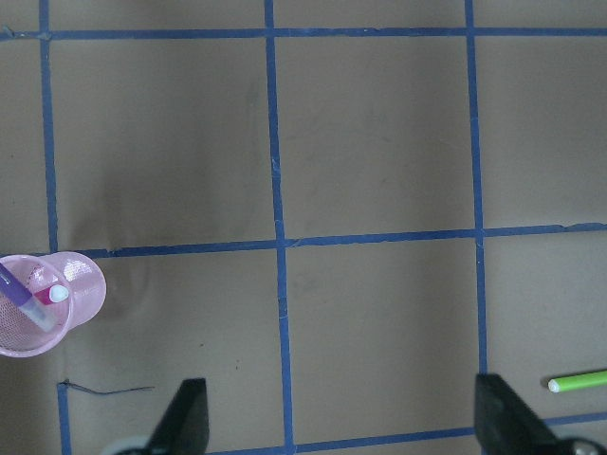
range to the spot at (214,282): 499 millimeters.
spatial distance the spot at (137,78) to the spot at (285,439): 442 millimeters.
the spot at (536,364) distance to camera: 541 millimeters.
